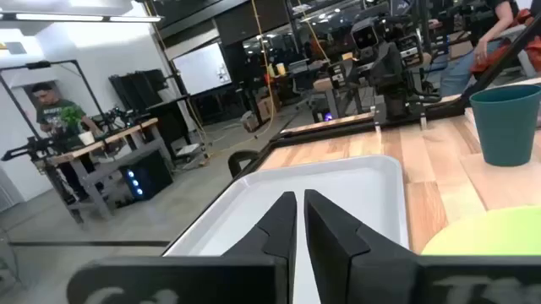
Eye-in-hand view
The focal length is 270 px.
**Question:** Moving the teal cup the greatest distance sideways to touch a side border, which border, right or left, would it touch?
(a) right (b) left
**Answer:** (b)

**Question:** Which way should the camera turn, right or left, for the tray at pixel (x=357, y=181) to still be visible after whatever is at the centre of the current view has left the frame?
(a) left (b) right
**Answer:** (b)

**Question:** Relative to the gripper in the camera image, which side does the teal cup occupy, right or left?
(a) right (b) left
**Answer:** (a)

